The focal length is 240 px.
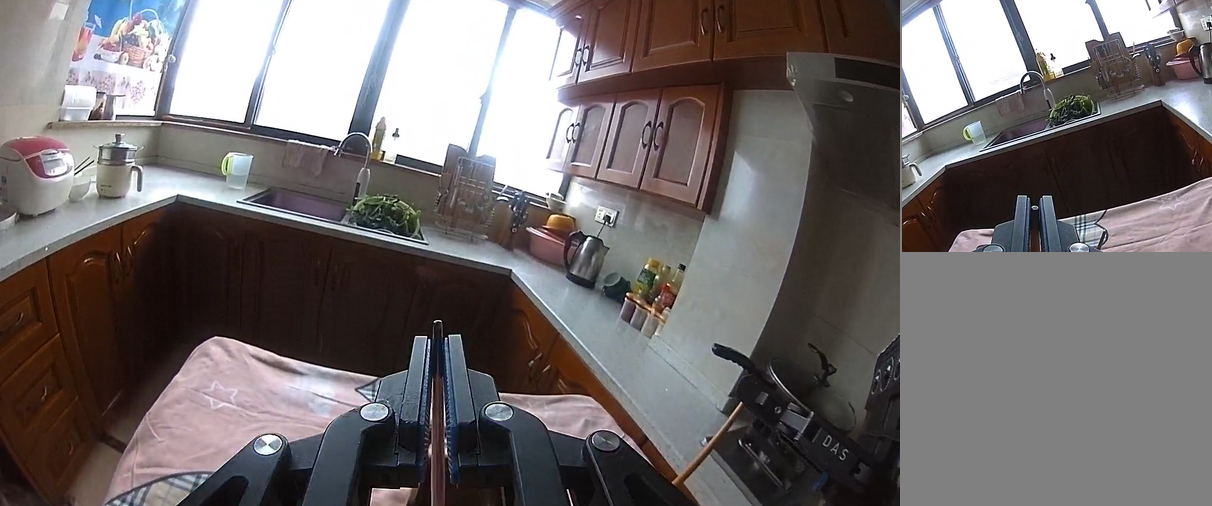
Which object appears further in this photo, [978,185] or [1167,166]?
[978,185]

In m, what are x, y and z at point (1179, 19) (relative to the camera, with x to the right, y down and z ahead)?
(1.042, -0.896, 1.730)

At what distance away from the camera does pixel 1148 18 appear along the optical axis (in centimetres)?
175.8

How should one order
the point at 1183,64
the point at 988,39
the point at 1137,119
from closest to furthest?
the point at 1137,119 → the point at 1183,64 → the point at 988,39

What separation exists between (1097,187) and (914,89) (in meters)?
2.057

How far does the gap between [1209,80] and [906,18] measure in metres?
2.680

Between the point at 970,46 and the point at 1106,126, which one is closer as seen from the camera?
the point at 1106,126

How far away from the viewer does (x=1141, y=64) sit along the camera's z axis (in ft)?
5.172

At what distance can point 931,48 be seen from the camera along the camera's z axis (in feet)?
6.918

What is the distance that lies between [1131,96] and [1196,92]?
1.569 feet

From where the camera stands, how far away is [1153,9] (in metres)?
1.538

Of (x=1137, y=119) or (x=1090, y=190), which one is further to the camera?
(x=1090, y=190)

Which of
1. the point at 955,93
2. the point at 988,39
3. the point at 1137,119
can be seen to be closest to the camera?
the point at 1137,119

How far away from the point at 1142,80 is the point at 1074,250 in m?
1.676

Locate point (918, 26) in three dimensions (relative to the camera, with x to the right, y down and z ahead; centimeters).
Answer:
(-137.5, -104.3, 206.0)

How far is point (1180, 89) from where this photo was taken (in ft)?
4.239

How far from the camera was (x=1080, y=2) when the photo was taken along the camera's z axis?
1.854 m

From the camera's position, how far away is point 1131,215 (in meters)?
0.544

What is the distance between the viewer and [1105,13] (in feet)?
6.065

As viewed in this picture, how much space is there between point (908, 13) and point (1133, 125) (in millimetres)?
2349

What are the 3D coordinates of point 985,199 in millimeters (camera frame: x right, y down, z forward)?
(-477, 498, 1559)

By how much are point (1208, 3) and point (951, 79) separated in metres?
2.230

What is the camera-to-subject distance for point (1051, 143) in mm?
1386
